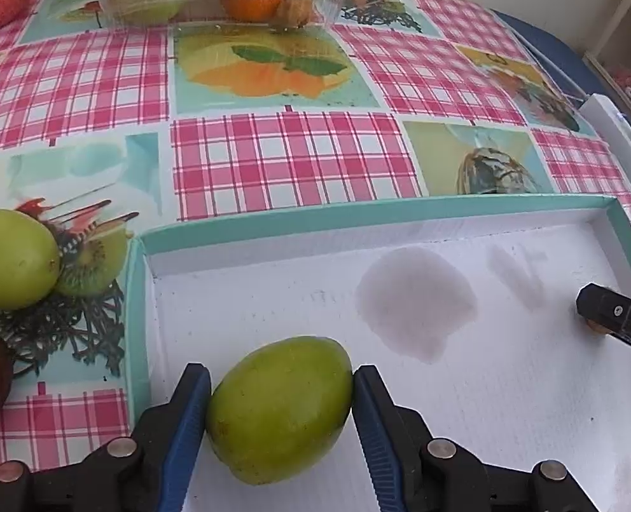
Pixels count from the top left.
The distance from the green mango near <279, 408> to the spot at <87, 250> is 10.6 cm.
Between the green mango near <279, 408> and the white tray near <525, 458>, the object deeper in the scene is the white tray.
From where the picture was taken, the spot at <90, 310> is about 13.2 cm away.
The camera sees the spot at <23, 439> at a depth of 10.1 cm.
Comparing how far the spot at <87, 250> and the spot at <71, 388> are from the camera, the farther is the spot at <87, 250>.
The actual distance between the spot at <23, 439> and the white tray near <525, 458> is close to 20.8 cm.
